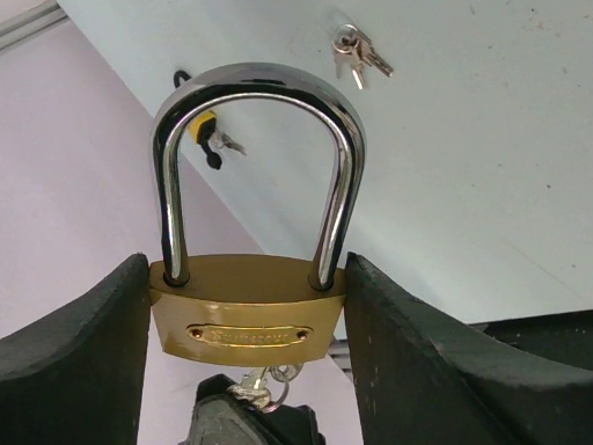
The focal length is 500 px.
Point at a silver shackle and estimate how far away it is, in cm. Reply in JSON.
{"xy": [254, 80], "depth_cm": 11.1}
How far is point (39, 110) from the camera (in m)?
0.802
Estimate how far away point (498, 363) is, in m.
0.072
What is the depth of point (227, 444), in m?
0.209
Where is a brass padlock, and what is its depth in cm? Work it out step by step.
Pixel: (247, 307)
Edges: (161, 212), (350, 217)
Size in pixels = sqrt((350 - 161)^2 + (217 - 212)^2) = 189 px
Actual size: about 4.9 cm
Distance = focal length * actual size / size in pixels = 500 * 4.9 / 189 = 13.0 cm
